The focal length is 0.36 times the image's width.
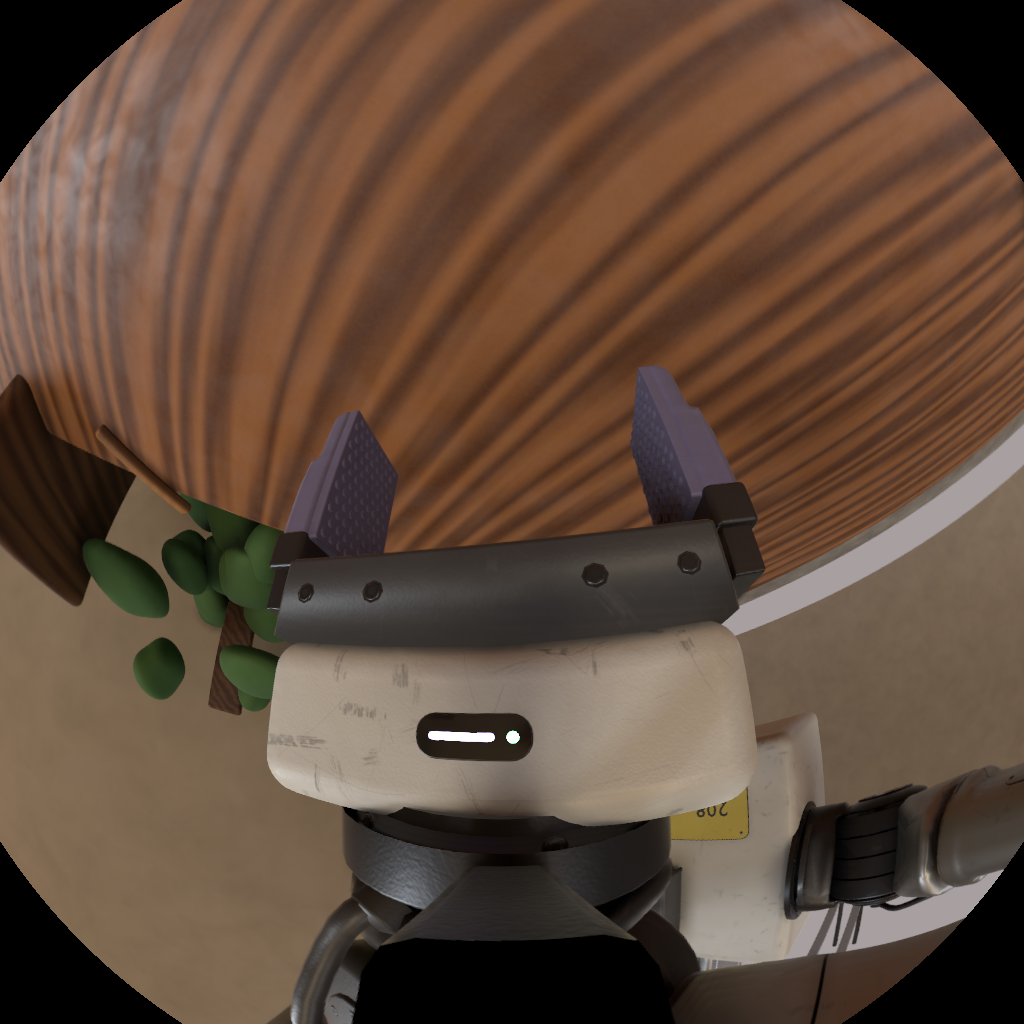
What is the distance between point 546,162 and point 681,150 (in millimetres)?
69

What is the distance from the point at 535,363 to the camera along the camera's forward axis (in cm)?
22.0

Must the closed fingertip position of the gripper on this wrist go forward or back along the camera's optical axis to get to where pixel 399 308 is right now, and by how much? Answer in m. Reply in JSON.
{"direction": "forward", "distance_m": 0.055}

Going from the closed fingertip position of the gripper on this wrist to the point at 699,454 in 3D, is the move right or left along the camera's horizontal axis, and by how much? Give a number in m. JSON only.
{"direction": "right", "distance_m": 0.050}

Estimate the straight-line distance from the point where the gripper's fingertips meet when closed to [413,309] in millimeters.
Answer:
116

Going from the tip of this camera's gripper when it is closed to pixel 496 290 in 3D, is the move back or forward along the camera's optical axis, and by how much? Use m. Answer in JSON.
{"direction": "forward", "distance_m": 0.050}

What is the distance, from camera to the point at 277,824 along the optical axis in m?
0.86

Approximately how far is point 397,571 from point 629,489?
294 millimetres

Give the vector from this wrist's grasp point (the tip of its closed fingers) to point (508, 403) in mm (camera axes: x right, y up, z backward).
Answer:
(1, 44, -120)

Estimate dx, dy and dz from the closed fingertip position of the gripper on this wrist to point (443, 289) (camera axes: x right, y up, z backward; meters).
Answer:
(-0.034, 0.092, -0.048)

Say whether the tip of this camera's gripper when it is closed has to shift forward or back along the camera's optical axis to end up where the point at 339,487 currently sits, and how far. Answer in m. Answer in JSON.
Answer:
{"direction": "back", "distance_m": 0.026}

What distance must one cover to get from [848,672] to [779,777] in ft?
17.37

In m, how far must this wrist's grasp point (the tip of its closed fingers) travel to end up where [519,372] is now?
0.12

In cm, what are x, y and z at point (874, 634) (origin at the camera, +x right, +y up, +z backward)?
(462.2, -156.2, -284.6)

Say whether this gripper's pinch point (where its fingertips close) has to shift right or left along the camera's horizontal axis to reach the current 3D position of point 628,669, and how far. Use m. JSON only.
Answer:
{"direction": "right", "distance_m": 0.022}

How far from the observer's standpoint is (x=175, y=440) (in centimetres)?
24.4

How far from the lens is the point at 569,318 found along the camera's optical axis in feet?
0.63

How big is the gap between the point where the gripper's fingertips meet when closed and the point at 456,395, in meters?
0.13

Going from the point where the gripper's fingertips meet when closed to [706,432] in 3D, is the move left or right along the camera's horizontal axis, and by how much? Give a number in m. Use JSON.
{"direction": "right", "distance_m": 0.055}

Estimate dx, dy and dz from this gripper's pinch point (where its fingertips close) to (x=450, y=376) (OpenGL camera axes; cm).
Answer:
(-3.6, 5.7, -9.9)
